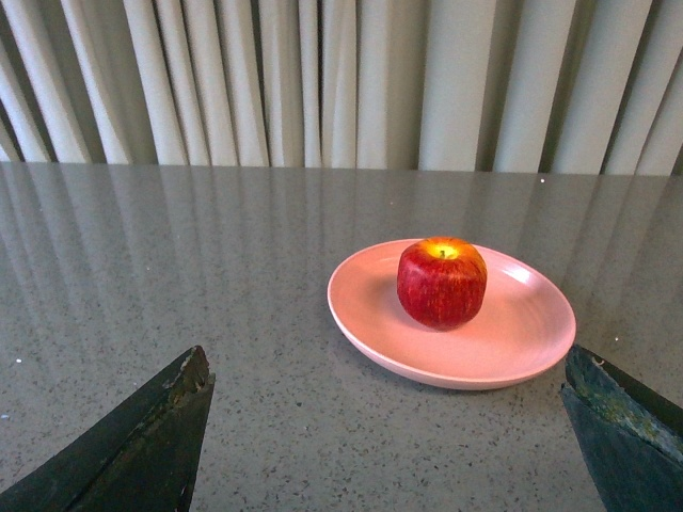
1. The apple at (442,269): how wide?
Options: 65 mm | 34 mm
65 mm
